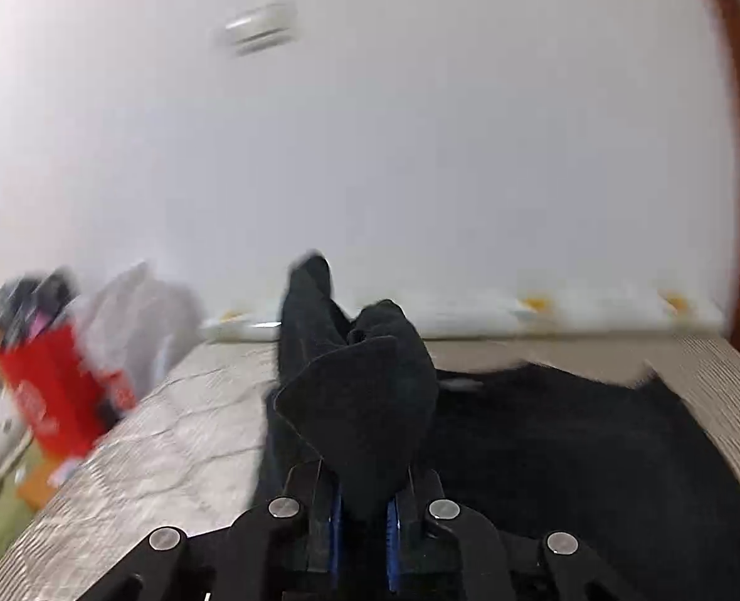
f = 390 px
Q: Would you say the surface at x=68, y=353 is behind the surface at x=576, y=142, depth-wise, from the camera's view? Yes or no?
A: yes
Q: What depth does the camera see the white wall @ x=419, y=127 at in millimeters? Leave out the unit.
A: 473
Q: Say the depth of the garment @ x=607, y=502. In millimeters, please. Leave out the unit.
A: 216
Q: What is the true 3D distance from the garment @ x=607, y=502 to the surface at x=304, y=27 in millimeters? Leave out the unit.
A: 636
